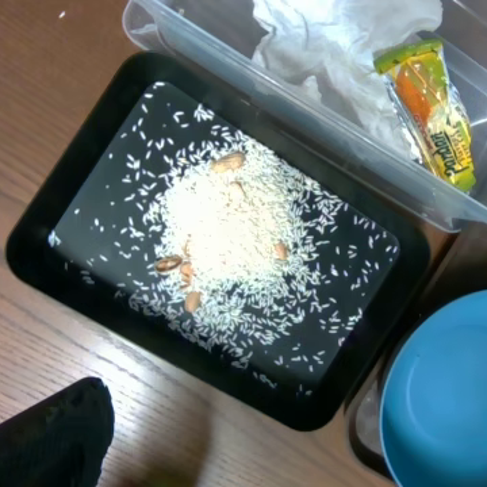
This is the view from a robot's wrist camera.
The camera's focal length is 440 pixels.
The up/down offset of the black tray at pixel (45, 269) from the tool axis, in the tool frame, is 9 centimetres down.
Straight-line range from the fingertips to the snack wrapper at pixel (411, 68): 30 centimetres.
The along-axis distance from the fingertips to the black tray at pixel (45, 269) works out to 22 centimetres.
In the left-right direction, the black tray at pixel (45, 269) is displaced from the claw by 20 centimetres left.
